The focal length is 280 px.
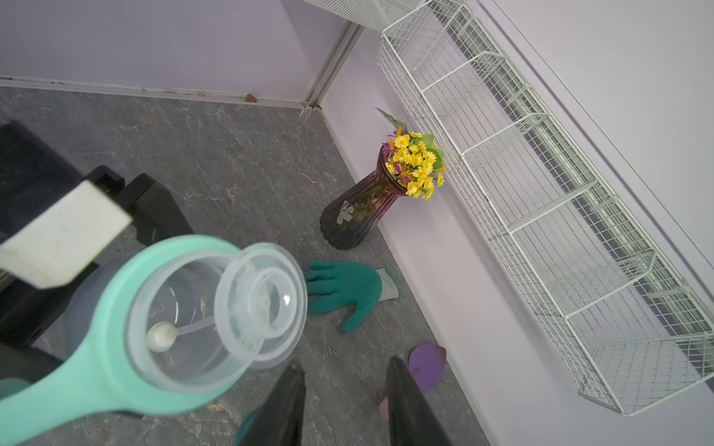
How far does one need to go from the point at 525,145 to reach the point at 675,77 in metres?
0.172

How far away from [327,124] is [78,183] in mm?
722

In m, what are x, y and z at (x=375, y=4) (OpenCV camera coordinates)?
(0.029, -0.338, 0.464)

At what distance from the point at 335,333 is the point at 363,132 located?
444 mm

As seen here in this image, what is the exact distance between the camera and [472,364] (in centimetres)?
60.5

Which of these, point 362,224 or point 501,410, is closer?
point 362,224

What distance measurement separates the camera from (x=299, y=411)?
86 millimetres

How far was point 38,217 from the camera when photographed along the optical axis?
0.285 ft

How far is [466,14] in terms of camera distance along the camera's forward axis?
499 mm

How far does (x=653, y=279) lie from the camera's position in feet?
1.342

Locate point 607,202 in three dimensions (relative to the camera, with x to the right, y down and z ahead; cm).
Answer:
(35.8, -2.8, 42.3)

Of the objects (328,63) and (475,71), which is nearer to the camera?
(475,71)

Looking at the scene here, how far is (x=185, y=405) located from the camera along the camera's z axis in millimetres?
104

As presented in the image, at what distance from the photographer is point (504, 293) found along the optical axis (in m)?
0.548

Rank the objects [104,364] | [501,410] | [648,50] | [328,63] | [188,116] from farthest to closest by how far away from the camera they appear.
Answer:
[328,63] > [501,410] > [188,116] > [648,50] > [104,364]

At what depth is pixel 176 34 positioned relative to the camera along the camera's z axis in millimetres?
479

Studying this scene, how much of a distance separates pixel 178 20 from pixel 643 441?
96.9cm

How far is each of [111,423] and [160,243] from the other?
0.339m

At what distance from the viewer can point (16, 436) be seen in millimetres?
91

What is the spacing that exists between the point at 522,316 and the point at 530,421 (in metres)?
0.189

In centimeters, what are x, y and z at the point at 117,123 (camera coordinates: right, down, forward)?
(-39.4, -15.3, 44.1)

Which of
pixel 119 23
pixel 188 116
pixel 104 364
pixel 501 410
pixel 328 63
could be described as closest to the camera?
pixel 104 364

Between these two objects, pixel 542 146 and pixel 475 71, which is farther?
pixel 475 71
